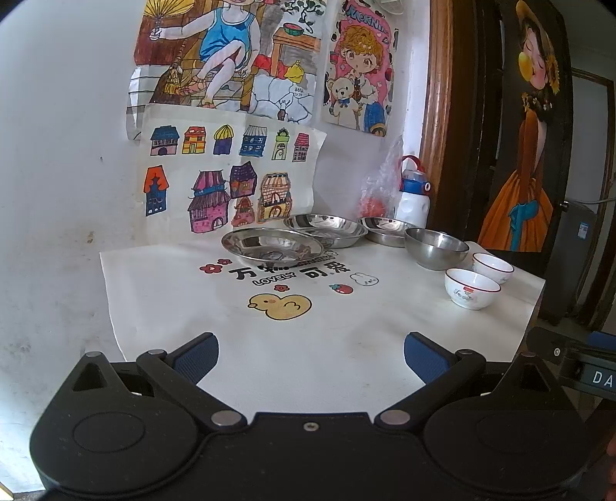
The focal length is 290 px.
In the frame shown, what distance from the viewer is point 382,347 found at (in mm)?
274

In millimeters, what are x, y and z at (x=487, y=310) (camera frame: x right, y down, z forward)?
(257, 66, 359)

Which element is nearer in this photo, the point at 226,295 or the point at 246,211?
the point at 226,295

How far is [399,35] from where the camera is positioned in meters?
0.621

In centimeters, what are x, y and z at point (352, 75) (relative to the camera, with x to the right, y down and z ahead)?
(10.2, -46.2, 58.6)

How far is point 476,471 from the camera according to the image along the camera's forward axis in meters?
0.037

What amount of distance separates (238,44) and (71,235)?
429mm

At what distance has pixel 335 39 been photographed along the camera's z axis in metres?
0.509

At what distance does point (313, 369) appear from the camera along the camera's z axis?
0.775 ft

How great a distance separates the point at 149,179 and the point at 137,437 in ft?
1.487

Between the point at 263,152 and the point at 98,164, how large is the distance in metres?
0.309

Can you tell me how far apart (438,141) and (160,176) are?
711 millimetres

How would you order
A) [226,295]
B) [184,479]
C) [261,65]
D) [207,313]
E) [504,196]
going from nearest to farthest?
[184,479] < [207,313] < [226,295] < [261,65] < [504,196]

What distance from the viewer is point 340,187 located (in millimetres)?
695

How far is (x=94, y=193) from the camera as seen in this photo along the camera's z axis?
1.124ft

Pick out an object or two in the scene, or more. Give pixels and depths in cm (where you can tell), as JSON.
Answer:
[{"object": "doorway", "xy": [462, 116], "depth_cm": 72.2}, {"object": "steel plates", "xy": [272, 245], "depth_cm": 48.7}, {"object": "tabletop", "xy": [385, 320], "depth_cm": 32.1}, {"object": "drawing-covered wall", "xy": [58, 154]}]

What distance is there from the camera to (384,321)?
1.043 ft

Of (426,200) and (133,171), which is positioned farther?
(426,200)
